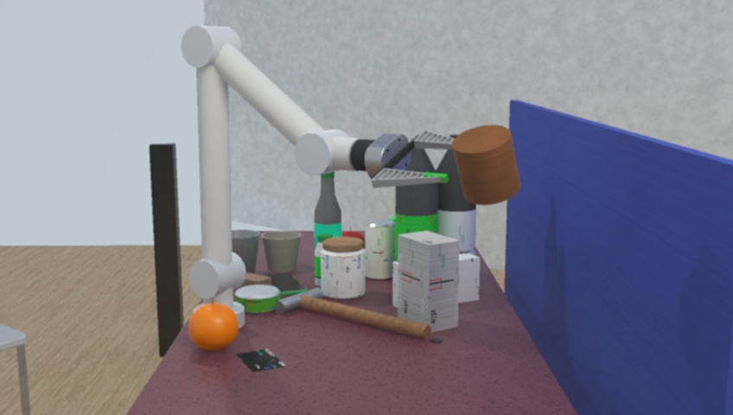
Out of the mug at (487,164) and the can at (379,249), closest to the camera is the mug.
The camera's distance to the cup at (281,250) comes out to one hundred eighty-one centimetres.
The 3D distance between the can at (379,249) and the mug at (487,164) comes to sixty-six centimetres.
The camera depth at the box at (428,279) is one hundred forty-one centimetres.
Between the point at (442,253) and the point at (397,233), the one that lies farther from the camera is the point at (397,233).
